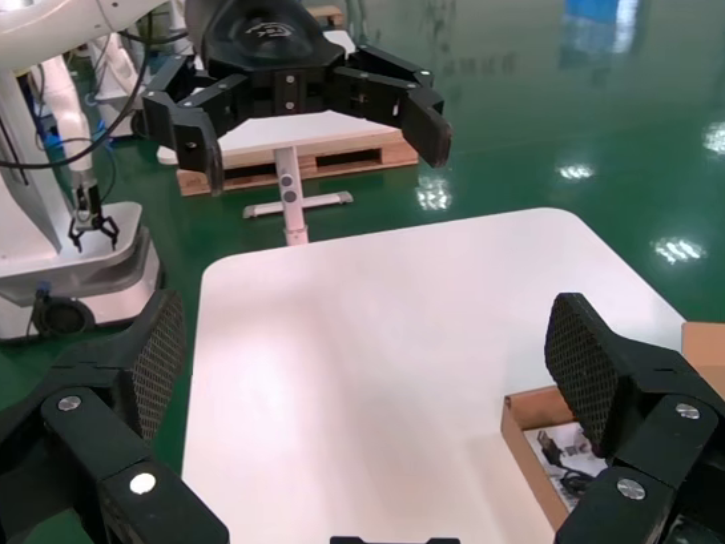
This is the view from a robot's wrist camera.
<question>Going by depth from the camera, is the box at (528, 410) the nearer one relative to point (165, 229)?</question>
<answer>yes</answer>
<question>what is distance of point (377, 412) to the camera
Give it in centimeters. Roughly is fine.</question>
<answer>62 centimeters</answer>
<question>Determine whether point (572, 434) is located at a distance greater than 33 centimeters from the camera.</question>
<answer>yes</answer>
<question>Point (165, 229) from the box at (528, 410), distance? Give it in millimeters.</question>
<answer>2200 millimeters</answer>
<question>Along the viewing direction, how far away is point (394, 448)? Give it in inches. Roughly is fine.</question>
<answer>23 inches</answer>
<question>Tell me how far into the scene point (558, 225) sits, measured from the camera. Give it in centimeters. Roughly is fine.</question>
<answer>92 centimeters</answer>
